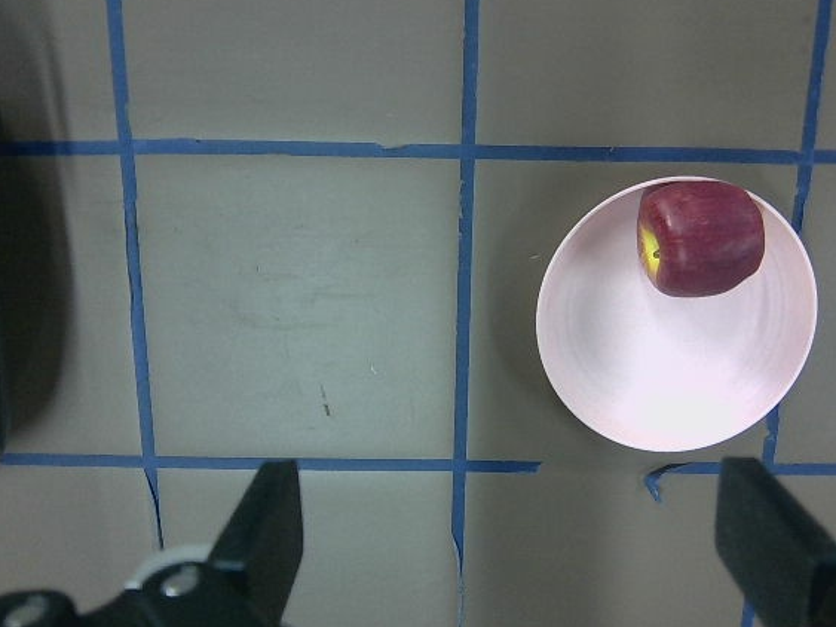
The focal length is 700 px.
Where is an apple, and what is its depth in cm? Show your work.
Position in the image: (701, 236)
Edge pixels: (637, 238), (763, 238)
Span in the image = 763 - 637 = 126 px
Actual span ≈ 7.8 cm
Distance = focal length × actual span / span in the image = 700 × 7.8 / 126 = 43.3 cm
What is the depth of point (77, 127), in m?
0.477
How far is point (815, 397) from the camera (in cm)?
52.6
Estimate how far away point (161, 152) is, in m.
0.482
